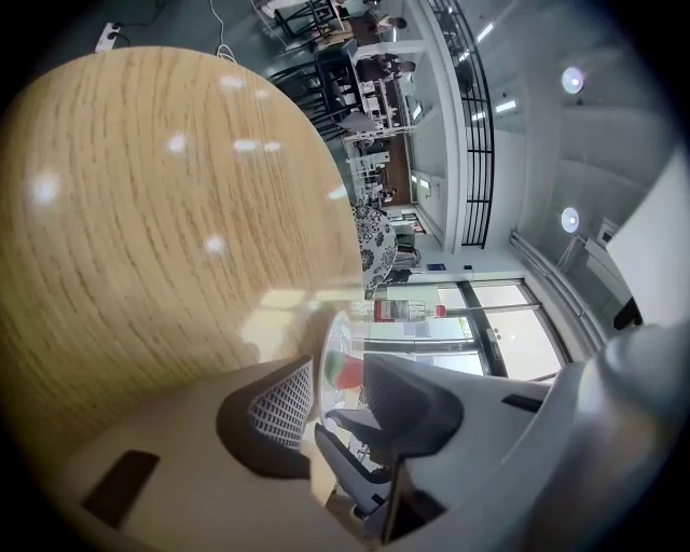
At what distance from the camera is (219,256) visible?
6.4cm

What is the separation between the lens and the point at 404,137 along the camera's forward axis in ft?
13.738

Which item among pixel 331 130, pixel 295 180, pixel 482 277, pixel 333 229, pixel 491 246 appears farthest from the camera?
pixel 491 246

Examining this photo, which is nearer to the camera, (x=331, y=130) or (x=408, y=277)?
(x=331, y=130)

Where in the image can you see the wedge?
(348, 371)

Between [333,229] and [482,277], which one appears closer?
[333,229]

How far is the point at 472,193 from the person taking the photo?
3.053 m

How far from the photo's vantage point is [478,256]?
3362 mm

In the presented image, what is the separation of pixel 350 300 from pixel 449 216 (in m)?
4.278

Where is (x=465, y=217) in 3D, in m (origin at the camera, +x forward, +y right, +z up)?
(3.253, 2.961, 1.406)

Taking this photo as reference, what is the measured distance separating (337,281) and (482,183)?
15.588ft

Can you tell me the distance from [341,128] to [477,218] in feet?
12.589

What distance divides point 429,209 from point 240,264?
5.804 metres

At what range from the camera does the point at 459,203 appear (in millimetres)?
3110

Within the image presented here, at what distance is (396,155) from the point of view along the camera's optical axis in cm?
464.7

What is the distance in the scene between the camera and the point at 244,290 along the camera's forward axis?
0.256 feet

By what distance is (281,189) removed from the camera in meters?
0.109

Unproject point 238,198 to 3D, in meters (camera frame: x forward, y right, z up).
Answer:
(0.072, -0.054, 0.040)
